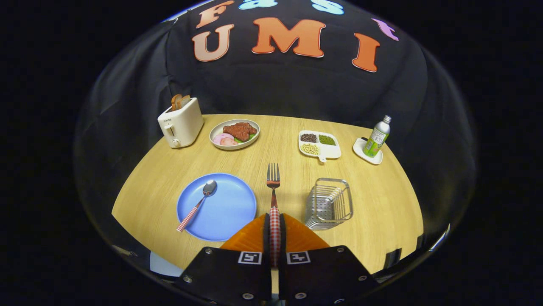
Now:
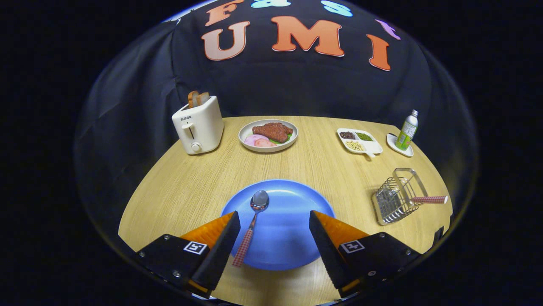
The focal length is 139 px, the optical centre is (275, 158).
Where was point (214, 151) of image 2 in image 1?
[190, 146]
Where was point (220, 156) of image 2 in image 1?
[193, 150]
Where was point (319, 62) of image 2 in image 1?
[298, 63]
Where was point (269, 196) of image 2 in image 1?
[218, 185]
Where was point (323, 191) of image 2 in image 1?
[260, 188]
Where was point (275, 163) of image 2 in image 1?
[231, 160]
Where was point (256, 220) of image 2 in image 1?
[203, 202]
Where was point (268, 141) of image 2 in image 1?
[232, 140]
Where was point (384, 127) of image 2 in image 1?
[360, 131]
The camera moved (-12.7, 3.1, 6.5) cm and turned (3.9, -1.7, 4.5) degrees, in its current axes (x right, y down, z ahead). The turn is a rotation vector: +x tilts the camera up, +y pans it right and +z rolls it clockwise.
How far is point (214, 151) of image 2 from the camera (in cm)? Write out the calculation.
Same point in image 1: (190, 146)
Lens distortion: too large to triangulate
Estimated depth ≈ 43.3 cm
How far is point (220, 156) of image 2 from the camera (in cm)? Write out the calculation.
Same point in image 1: (193, 150)
Lens distortion: too large to triangulate
Estimated depth ≈ 41.3 cm
